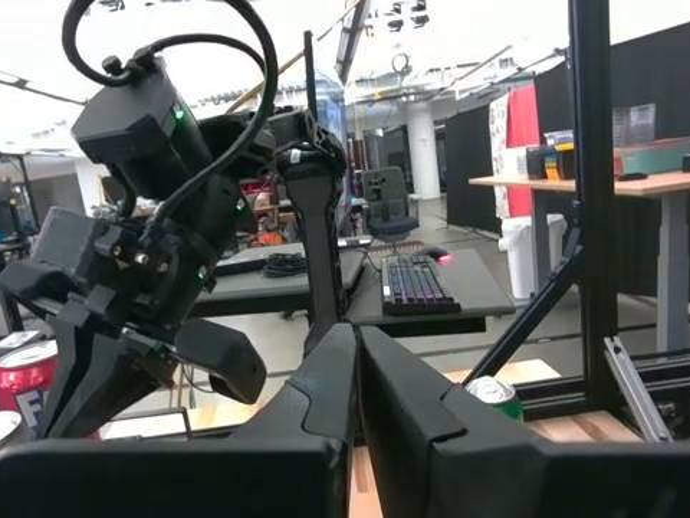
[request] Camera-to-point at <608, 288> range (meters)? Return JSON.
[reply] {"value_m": 0.637}
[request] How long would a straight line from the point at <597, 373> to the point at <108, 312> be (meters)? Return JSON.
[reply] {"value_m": 0.647}
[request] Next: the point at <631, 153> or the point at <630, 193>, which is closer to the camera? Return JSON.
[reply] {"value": "point at <630, 193>"}
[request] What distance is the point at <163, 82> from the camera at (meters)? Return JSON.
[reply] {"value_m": 0.267}
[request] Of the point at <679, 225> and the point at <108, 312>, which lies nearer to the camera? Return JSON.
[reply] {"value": "point at <108, 312>"}
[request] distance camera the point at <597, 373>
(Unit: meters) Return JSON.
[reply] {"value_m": 0.668}
